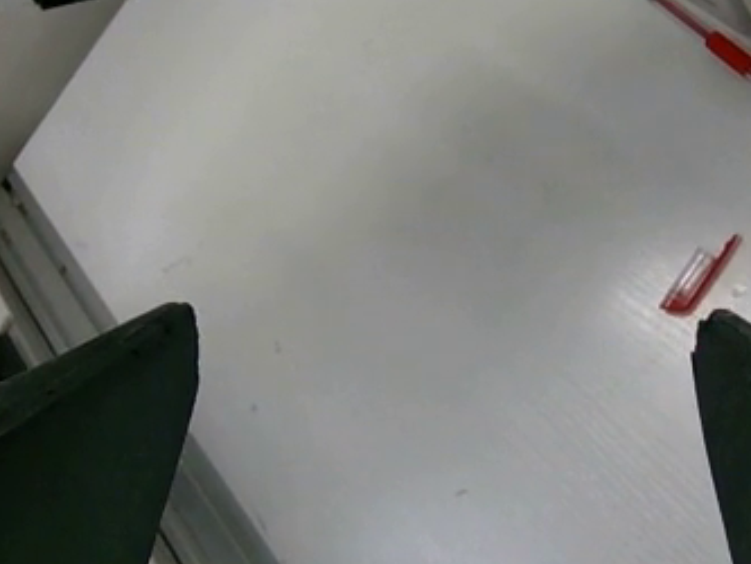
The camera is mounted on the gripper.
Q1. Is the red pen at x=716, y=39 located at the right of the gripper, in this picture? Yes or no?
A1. yes

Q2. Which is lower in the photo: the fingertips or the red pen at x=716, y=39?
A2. The fingertips are lower in the photo.

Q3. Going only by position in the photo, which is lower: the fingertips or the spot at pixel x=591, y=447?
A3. In the photo, the spot at pixel x=591, y=447 appears lower than the fingertips.

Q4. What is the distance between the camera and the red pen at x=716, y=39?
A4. Close to 46.2 cm.

